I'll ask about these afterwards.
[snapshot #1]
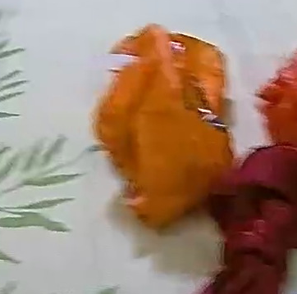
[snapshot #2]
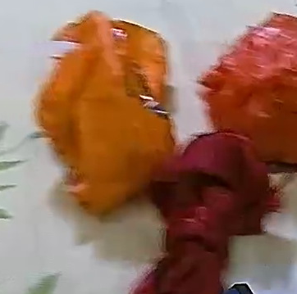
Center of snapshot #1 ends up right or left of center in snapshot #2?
left
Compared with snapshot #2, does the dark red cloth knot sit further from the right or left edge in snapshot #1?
left
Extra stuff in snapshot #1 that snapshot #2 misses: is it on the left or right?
left
